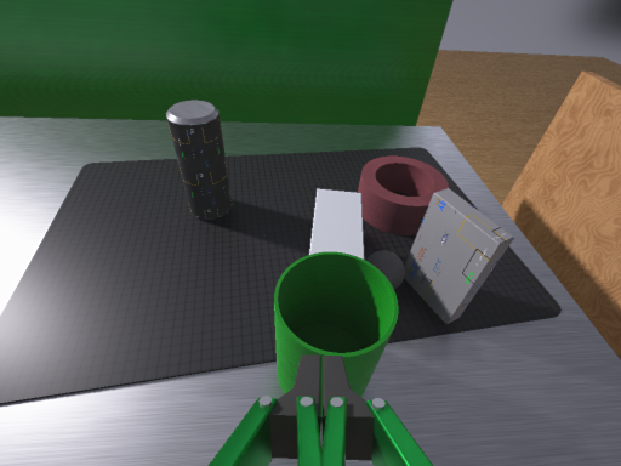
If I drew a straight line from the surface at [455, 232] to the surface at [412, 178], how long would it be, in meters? 0.196 metres
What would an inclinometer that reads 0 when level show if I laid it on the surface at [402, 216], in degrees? 90°
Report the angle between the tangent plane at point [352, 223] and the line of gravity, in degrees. 90°
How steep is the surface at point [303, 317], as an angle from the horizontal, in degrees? 90°
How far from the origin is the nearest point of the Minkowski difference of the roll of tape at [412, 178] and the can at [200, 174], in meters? 0.169 metres
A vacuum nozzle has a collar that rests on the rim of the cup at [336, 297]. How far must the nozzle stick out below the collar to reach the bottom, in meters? 0.098 metres
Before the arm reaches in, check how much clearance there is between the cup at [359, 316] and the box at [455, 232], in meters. 0.091 metres
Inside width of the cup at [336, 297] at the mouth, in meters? 0.076 metres
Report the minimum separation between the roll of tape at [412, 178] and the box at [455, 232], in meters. 0.057 metres
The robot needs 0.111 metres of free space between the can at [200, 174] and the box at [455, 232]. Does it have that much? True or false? true
